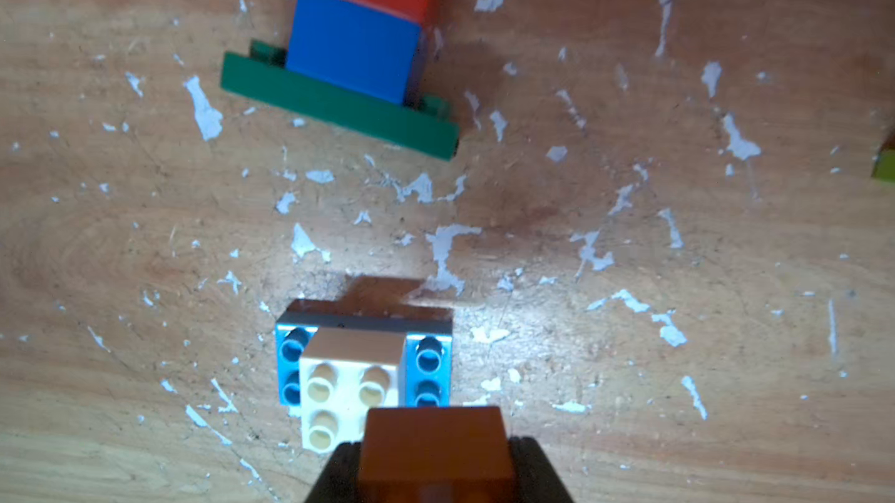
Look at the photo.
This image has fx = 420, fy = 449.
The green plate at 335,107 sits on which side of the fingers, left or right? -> Left
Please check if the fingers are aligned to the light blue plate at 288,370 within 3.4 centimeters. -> No
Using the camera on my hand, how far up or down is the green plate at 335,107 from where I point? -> Up by 6 centimeters
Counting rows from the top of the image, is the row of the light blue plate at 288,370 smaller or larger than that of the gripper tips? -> Smaller
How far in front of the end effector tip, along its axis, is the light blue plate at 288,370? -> About 5 centimeters
